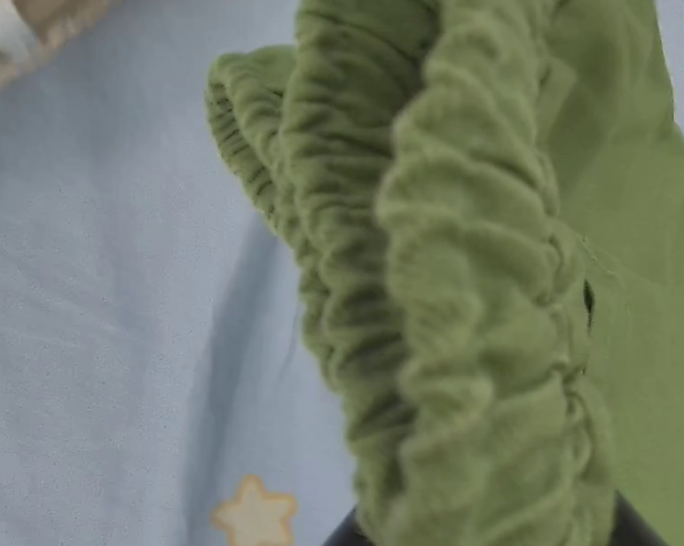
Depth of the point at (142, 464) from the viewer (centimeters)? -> approx. 17.7 centimeters
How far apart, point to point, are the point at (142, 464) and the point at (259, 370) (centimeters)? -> approx. 5.9 centimeters
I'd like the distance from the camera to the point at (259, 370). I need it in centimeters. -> approx. 18.5 centimeters
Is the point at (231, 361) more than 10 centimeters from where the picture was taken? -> yes
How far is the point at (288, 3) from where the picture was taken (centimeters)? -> approx. 17.1 centimeters
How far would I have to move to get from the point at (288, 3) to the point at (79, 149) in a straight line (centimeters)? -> approx. 9.8 centimeters
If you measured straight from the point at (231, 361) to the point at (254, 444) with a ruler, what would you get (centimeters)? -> approx. 3.5 centimeters
